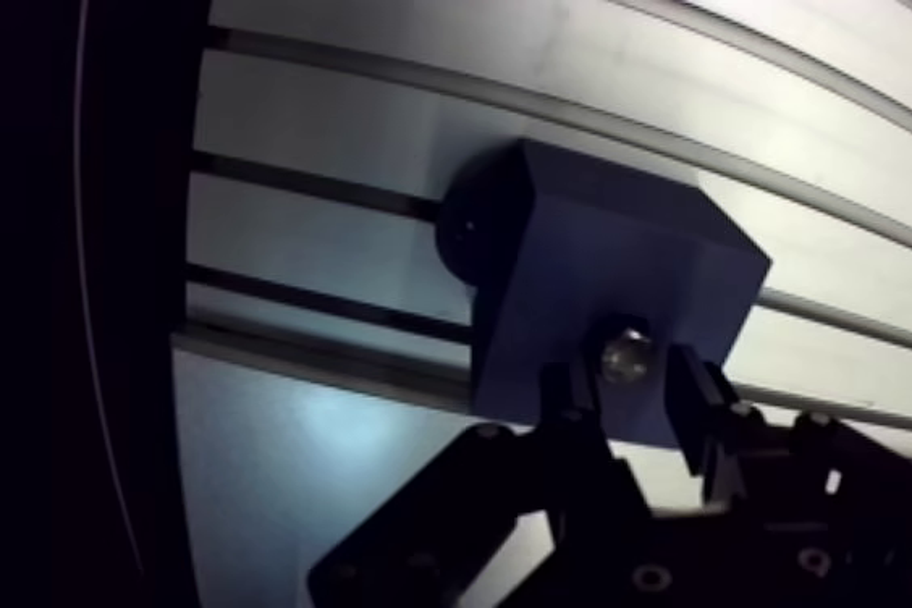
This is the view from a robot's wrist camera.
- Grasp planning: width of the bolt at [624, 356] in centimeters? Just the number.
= 1.5
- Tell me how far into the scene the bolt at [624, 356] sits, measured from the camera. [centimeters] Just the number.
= 17.3
